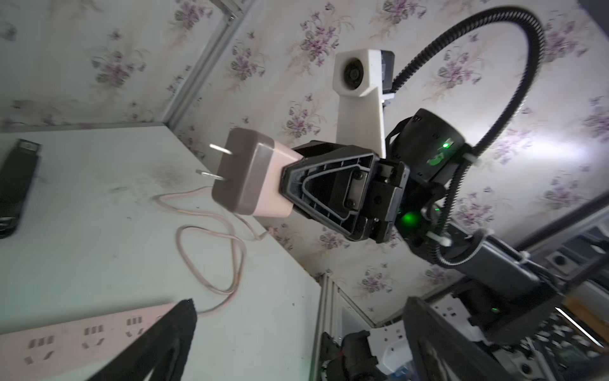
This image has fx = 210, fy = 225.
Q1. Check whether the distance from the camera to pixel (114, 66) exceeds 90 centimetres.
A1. Nope

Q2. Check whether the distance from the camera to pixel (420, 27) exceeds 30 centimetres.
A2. Yep

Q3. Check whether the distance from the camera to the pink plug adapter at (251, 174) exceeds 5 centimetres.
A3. Yep

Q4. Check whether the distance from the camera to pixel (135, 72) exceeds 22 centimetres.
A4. Yep

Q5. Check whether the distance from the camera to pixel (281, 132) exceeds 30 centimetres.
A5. Yep

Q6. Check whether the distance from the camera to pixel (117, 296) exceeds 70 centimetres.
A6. Nope

